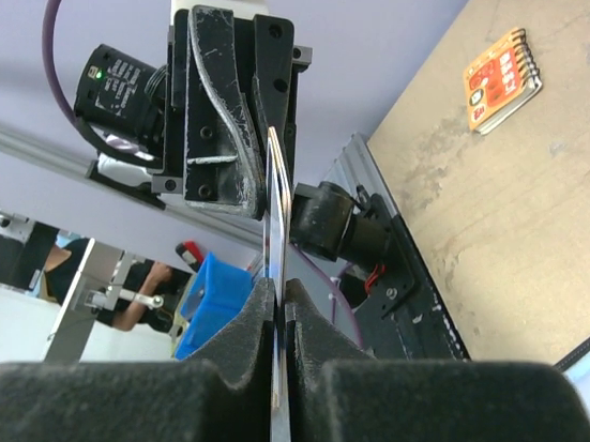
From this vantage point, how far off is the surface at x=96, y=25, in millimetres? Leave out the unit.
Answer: 649
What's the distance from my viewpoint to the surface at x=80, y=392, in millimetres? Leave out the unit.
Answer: 32
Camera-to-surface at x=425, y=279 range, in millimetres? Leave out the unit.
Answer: 488
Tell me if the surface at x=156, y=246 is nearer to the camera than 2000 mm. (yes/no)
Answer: yes
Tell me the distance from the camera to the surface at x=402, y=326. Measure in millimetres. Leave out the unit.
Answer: 489
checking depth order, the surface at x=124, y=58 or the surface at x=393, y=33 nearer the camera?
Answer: surface at x=124, y=58
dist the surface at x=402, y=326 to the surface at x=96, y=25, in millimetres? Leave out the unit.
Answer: 627
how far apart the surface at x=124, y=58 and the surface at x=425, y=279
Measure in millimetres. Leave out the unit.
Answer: 380
